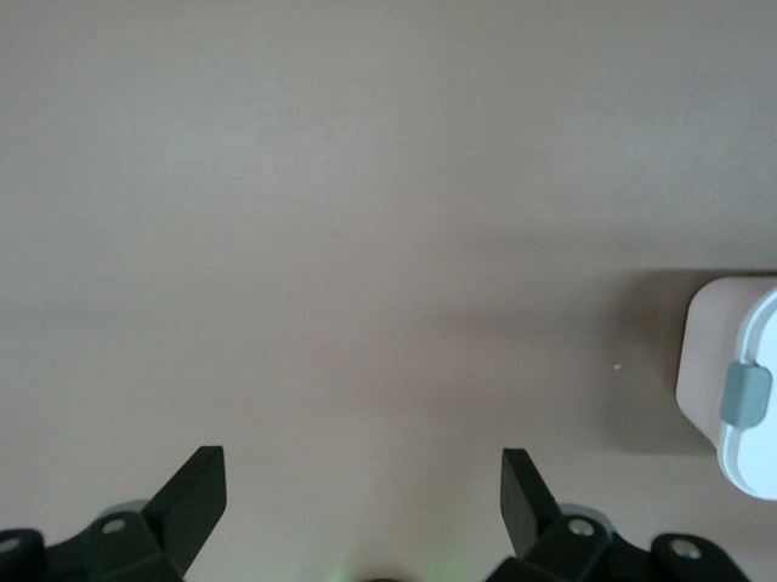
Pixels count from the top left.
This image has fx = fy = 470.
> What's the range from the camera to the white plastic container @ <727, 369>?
Roughly 466 millimeters.
